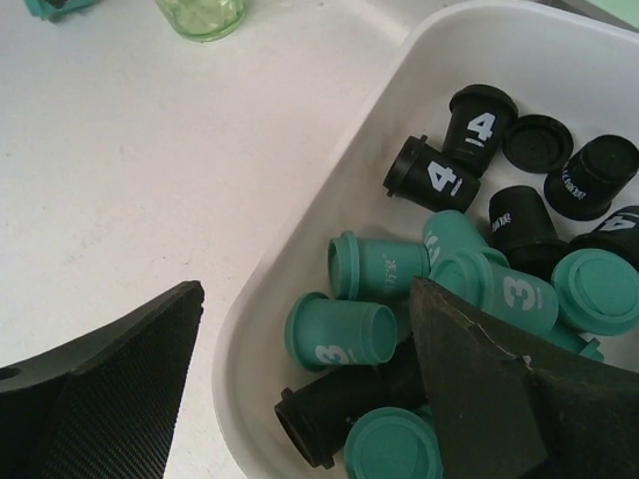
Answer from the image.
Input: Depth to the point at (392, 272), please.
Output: 0.208 m
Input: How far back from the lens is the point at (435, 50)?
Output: 0.230 m
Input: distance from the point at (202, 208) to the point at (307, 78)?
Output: 0.109 m
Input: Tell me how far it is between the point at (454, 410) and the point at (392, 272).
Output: 0.106 m
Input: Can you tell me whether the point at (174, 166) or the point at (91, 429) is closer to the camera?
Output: The point at (91, 429)
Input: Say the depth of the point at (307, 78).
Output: 0.292 m
